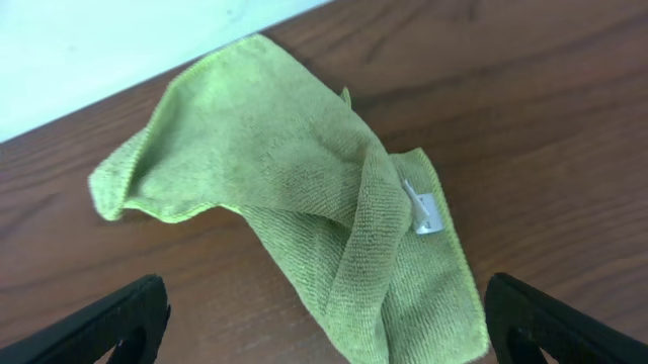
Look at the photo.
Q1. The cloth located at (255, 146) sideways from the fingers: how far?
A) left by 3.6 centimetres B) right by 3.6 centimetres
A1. A)

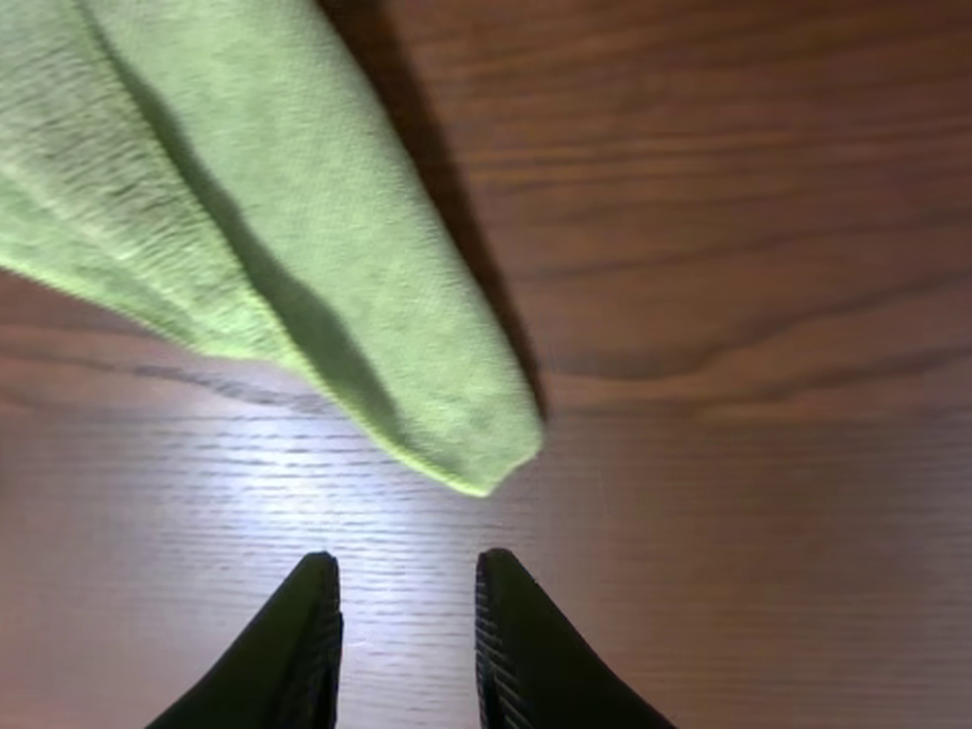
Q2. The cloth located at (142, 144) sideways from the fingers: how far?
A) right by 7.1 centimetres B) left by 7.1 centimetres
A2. B)

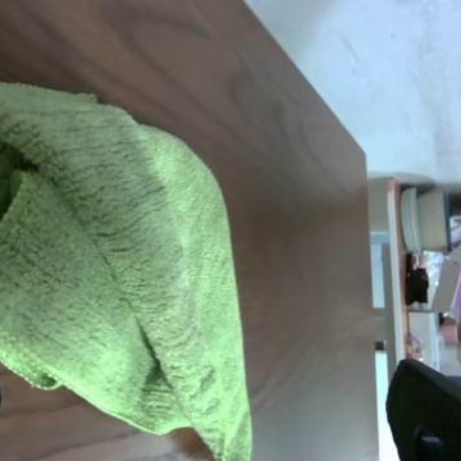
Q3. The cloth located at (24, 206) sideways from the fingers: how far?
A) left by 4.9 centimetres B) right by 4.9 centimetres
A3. A)

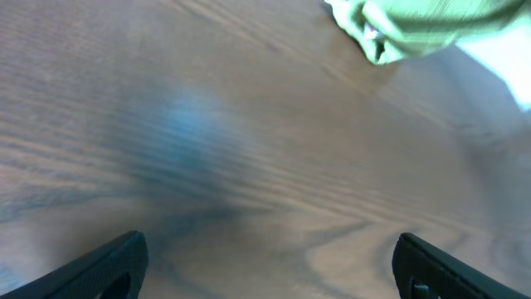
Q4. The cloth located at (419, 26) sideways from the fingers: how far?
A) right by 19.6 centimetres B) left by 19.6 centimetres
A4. A)

